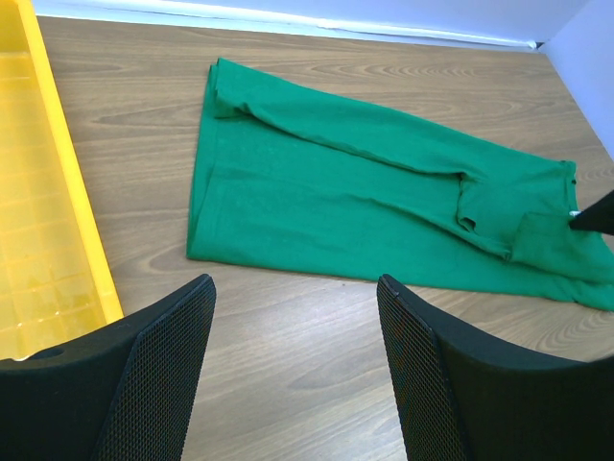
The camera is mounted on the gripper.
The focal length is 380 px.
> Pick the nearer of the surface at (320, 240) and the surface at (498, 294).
The nearer one is the surface at (320, 240).
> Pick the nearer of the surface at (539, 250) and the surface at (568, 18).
The nearer one is the surface at (539, 250).
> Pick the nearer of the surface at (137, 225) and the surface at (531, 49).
The nearer one is the surface at (137, 225).
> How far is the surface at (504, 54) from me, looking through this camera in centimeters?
74.4 cm from the camera.
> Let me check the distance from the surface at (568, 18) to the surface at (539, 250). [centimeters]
Best guess: 59.3 cm.
